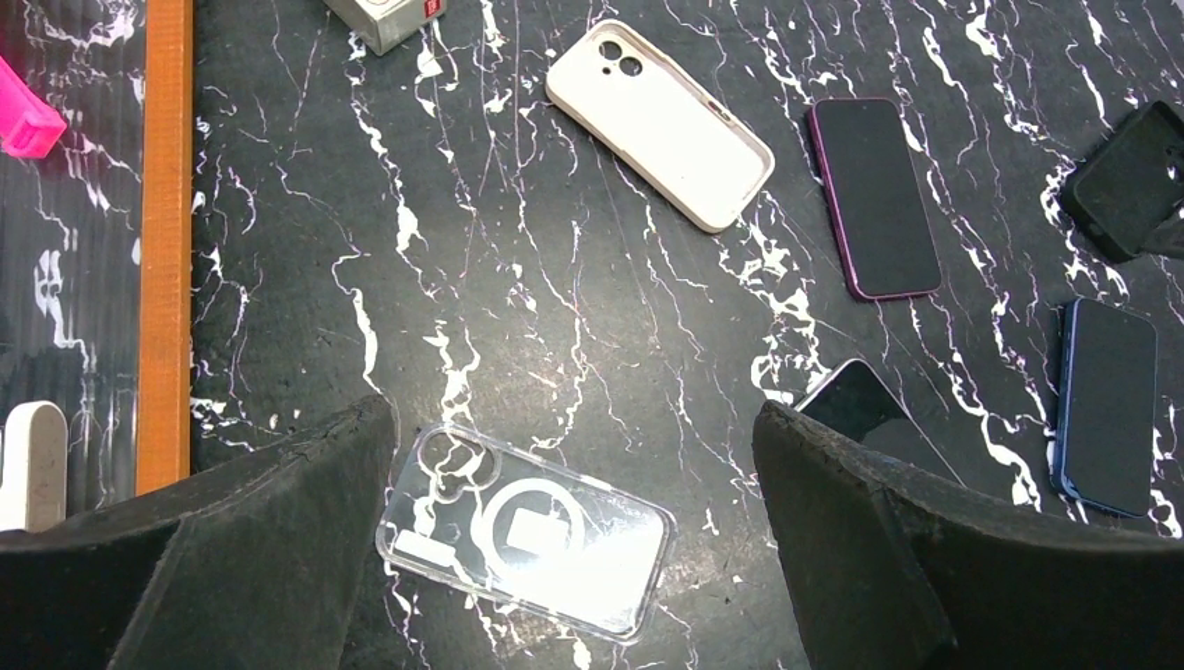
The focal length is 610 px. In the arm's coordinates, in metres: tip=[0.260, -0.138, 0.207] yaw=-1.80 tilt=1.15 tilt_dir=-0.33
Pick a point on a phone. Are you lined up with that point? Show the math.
Phone: pixel (856, 131)
Spot straight below the gripper: (498, 461)
Gap right in the image ≈ 0.241 m
Gap up in the image ≈ 0.233 m
Image right, in the arm's axes = (cos(yaw), sin(yaw)) = (cos(-1.80), sin(-1.80)) = (-0.227, -0.974)
Image up, in the arm's axes = (-sin(yaw), cos(yaw)) = (0.974, -0.227)
Move = gap right × image right + gap up × image up = 0.241 × (-0.227, -0.974) + 0.233 × (0.974, -0.227) = (0.172, -0.288) m
Goal = tip + move = (0.260, -0.138) + (0.172, -0.288) = (0.432, -0.426) m
Distance to move = √(0.172² + (-0.288)²) = 0.335 m
Lined up (within 0.02 m)? 0.335 ≥ 0.02, so no
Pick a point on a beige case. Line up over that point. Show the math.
Beige case: pixel (647, 110)
Spot straight below the gripper: (498, 461)
Gap right in the image ≈ 0.087 m
Gap up in the image ≈ 0.227 m
Image right, in the arm's axes = (cos(yaw), sin(yaw)) = (cos(-1.80), sin(-1.80)) = (-0.227, -0.974)
Image up, in the arm's axes = (-sin(yaw), cos(yaw)) = (0.974, -0.227)
Move = gap right × image right + gap up × image up = 0.087 × (-0.227, -0.974) + 0.227 × (0.974, -0.227) = (0.201, -0.136) m
Goal = tip + move = (0.260, -0.138) + (0.201, -0.136) = (0.461, -0.274) m
Distance to move = √(0.201² + (-0.136)²) = 0.243 m
Lined up already (within 0.02 m)? 0.243 ≥ 0.02, so no
